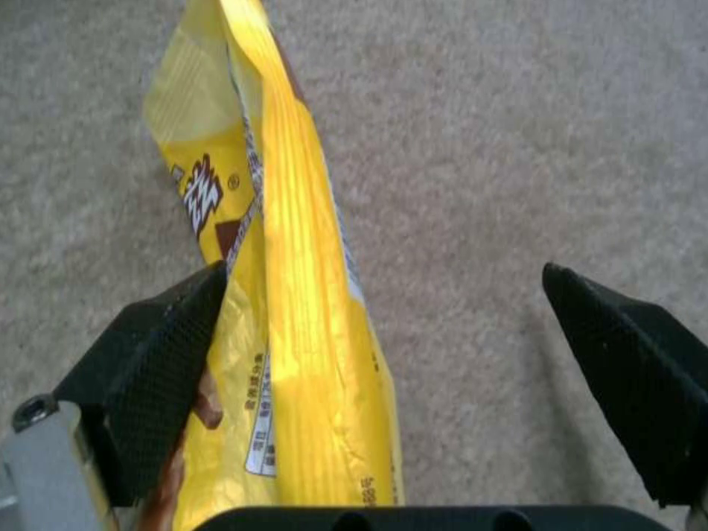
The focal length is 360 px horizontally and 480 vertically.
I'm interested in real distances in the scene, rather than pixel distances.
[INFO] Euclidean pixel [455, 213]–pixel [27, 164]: 17 centimetres
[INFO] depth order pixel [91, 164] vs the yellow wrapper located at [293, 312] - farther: pixel [91, 164]
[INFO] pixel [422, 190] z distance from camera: 16 centimetres
